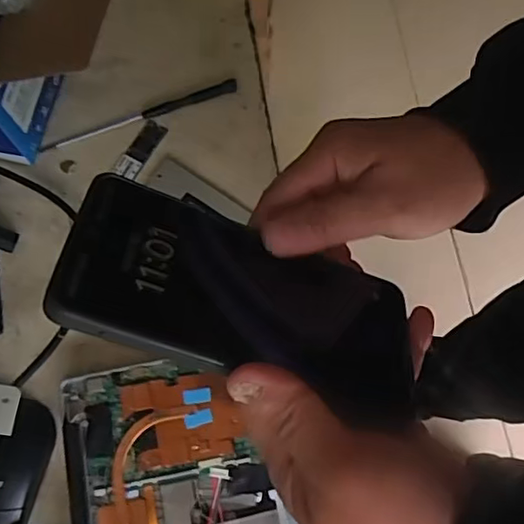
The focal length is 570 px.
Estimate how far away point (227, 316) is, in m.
0.250
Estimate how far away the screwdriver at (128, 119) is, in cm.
53.0
